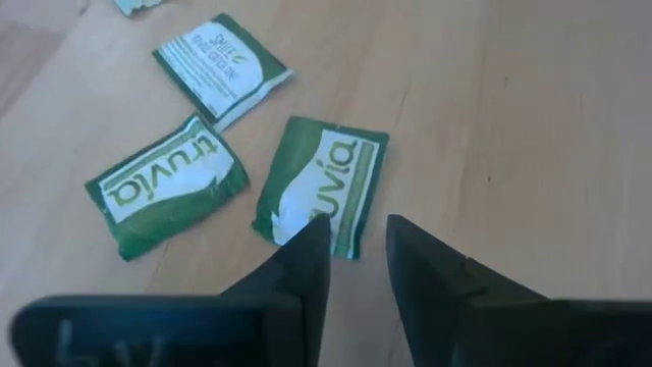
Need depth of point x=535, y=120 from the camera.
Point x=535, y=120 sits about 5.0 inches away.
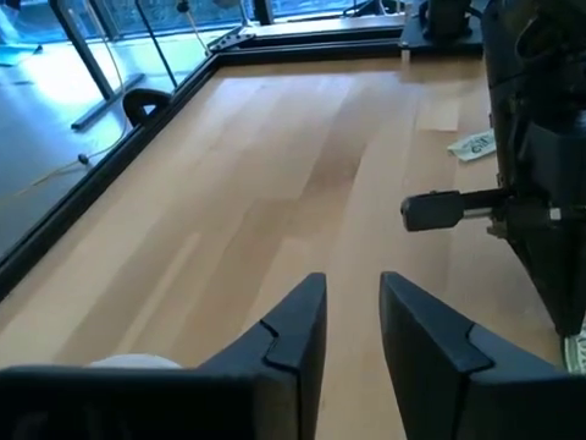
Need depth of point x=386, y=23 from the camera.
Point x=386, y=23 sits about 24.5 inches away.
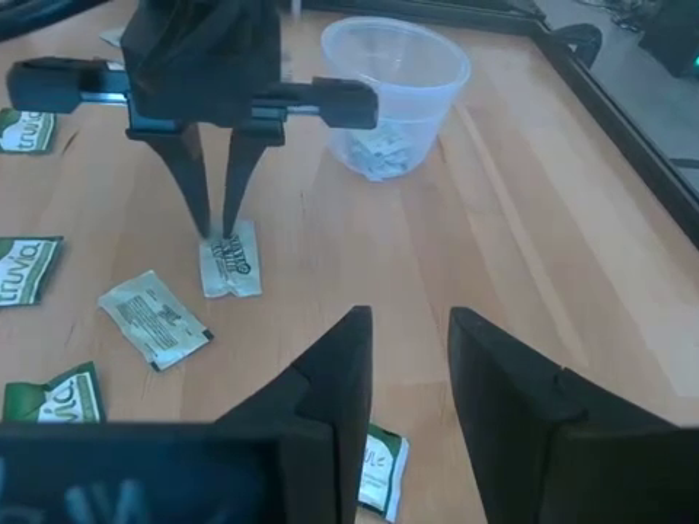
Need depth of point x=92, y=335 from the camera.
Point x=92, y=335 sits about 9.8 inches away.
